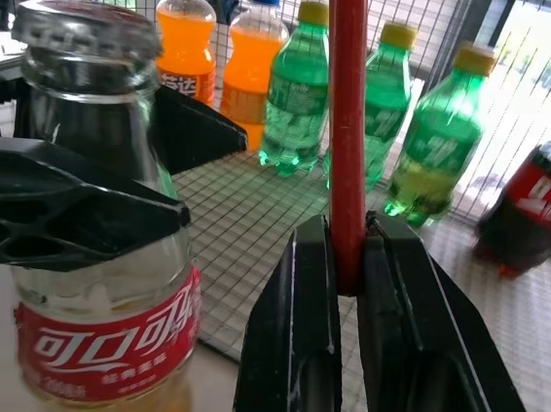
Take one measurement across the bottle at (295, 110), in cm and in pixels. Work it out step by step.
Physical size ≈ 15.7 cm
Endpoints: (287, 175), (310, 1)
Size in pixels = √((310 − 287)² + (175 − 1)²) = 176 px
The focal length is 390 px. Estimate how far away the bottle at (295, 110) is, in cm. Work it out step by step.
Distance from the camera = focal length × physical size / size in pixels = 390 × 15.7 / 176 = 34.8 cm
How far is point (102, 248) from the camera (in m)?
0.089
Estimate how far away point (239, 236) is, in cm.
29.9
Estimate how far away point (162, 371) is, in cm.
13.2
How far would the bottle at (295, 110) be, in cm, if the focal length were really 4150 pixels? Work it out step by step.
Distance from the camera = focal length × physical size / size in pixels = 4150 × 15.7 / 176 = 370.2 cm
